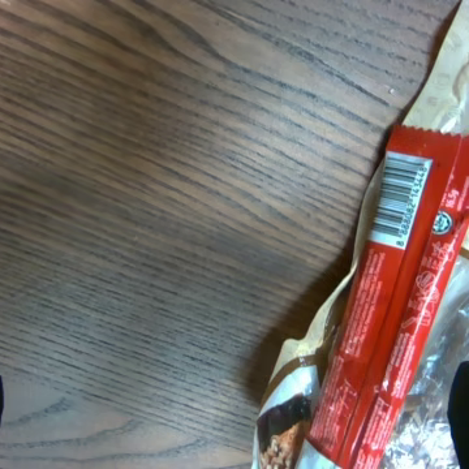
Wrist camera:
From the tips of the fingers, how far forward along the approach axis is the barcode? 7 centimetres
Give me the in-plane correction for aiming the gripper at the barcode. 7 centimetres to the right and 3 centimetres up
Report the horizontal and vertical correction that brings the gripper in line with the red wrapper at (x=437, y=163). 7 centimetres to the right and 3 centimetres up
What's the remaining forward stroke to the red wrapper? 7 centimetres
